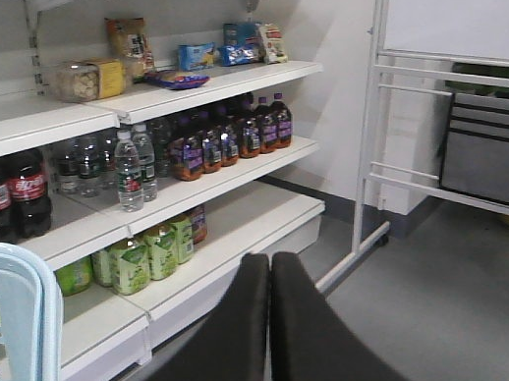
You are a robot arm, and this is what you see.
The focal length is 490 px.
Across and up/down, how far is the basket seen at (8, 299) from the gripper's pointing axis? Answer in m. It's 0.172 m left and 0.131 m down.
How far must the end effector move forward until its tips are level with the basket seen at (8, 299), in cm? The basket seen at (8, 299): 17.7 cm.
